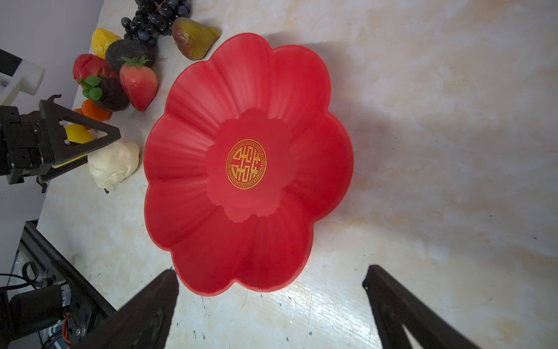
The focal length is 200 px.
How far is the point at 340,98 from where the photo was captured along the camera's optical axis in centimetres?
21.1

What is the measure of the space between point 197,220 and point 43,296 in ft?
1.08

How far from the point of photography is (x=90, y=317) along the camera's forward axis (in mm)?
322

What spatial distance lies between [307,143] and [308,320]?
16.4 cm

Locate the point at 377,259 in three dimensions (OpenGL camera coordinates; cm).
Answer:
(9.5, -7.7, -17.6)

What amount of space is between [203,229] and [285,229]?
10.7cm

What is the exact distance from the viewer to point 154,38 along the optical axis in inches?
14.78

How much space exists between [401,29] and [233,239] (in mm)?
270

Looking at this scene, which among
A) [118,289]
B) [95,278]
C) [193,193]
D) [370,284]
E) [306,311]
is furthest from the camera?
[95,278]

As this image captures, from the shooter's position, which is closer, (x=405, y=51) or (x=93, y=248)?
(x=405, y=51)

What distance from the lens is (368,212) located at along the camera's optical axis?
0.603ft

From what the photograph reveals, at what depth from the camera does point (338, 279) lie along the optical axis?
18.6 centimetres

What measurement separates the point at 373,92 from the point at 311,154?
86mm

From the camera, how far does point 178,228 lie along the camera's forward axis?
0.782 feet

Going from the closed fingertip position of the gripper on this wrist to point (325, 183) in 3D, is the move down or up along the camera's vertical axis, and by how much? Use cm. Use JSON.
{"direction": "up", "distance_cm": 3.8}

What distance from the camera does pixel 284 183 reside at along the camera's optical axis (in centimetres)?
22.1

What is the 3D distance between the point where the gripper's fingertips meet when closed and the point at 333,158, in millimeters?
107

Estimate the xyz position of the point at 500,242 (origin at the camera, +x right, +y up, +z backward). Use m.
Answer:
(0.169, -0.051, -0.144)

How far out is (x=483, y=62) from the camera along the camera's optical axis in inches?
6.47

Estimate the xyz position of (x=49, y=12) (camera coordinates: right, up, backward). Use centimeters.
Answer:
(-55.6, 36.2, -48.7)

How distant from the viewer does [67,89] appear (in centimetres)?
53.9

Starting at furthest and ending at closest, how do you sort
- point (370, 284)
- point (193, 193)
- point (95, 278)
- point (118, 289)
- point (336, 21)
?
1. point (95, 278)
2. point (118, 289)
3. point (193, 193)
4. point (336, 21)
5. point (370, 284)

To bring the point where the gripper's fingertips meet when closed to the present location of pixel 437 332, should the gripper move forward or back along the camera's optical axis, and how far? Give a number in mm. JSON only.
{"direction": "back", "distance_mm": 36}

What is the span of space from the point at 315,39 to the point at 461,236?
232mm

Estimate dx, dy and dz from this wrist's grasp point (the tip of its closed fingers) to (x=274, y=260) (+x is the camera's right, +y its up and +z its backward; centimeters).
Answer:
(0.2, -2.8, -8.4)

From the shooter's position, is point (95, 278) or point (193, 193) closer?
point (193, 193)

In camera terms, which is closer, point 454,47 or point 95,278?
point 454,47
